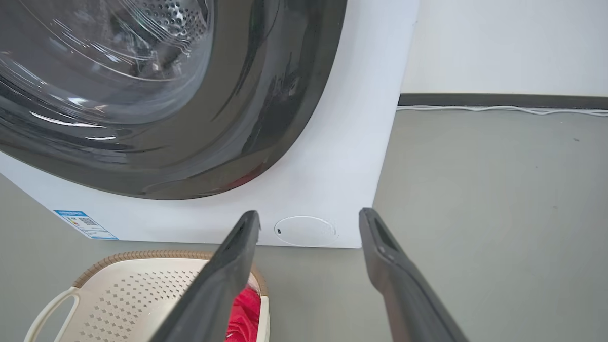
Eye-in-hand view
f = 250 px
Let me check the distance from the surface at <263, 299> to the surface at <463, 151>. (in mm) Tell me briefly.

It comes to 616 millimeters.

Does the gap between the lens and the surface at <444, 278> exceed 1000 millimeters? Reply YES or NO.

NO

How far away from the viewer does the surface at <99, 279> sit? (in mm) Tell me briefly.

Its depth is about 360 millimeters.

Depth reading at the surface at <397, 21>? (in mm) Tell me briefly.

Around 182 millimeters.

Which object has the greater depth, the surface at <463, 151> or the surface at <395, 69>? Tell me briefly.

The farther one is the surface at <463, 151>.

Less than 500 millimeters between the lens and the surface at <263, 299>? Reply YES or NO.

YES

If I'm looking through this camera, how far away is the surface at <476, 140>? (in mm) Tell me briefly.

Somewhere near 670 millimeters.

